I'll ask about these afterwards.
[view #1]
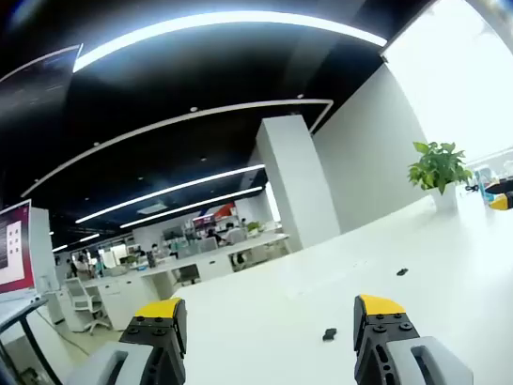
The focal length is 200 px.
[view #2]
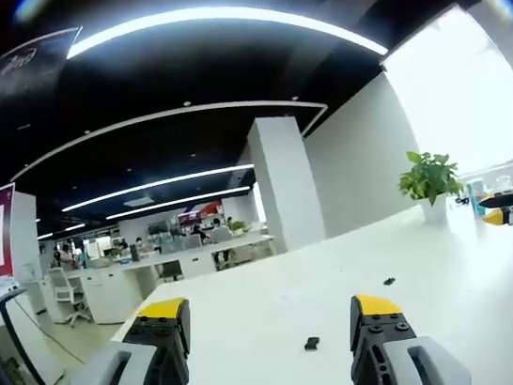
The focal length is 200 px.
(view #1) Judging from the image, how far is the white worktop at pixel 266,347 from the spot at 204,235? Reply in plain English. Roughly 4.16 metres.
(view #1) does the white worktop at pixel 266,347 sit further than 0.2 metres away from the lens Yes.
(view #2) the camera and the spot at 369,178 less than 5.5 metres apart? Yes.
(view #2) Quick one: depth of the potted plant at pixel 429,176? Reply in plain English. Roughly 0.62 metres.
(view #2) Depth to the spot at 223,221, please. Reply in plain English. Maybe 4.31 metres.
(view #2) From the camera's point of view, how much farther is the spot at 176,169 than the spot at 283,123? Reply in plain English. Approximately 0.95 metres.
